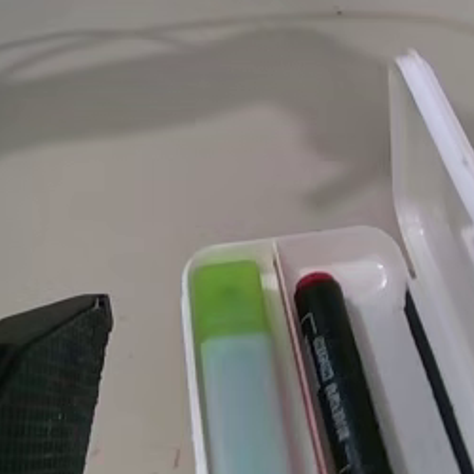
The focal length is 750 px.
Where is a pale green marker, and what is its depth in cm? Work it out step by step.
Position in the image: (243, 408)
Edges: (204, 422), (282, 413)
Size in pixels = √((282 − 204)² + (422 − 413)²) = 79 px
True size ≈ 2.6 cm
Depth = focal length × true size / size in pixels = 750 × 2.6 / 79 = 24.7 cm
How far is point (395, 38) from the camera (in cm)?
39.7
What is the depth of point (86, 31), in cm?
39.0
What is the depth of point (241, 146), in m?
0.338
